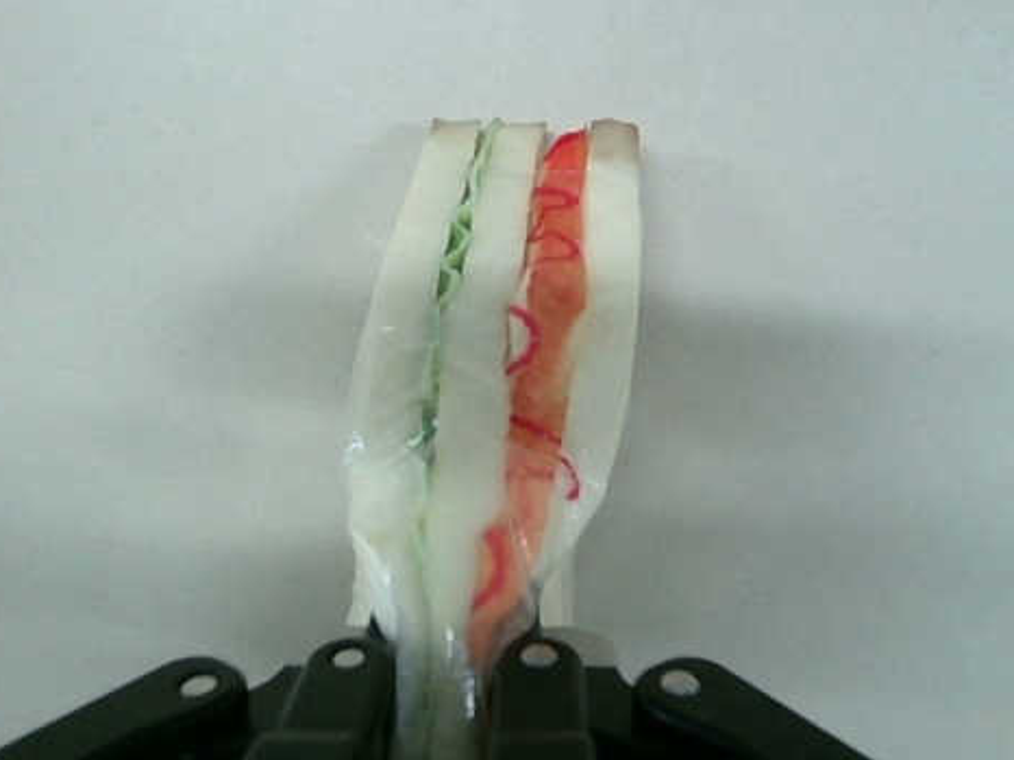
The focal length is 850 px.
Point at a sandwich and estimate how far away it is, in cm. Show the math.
Location: (492, 397)
Edge pixels: (347, 454), (608, 486)
Span in the image = √((608 - 347)² + (486 - 454)²) = 263 px
Real span ≈ 4.2 cm
Depth = focal length · real span / span in the image = 850 · 4.2 / 263 = 13.6 cm
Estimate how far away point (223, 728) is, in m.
0.106
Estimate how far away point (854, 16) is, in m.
0.203
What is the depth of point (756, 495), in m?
0.227
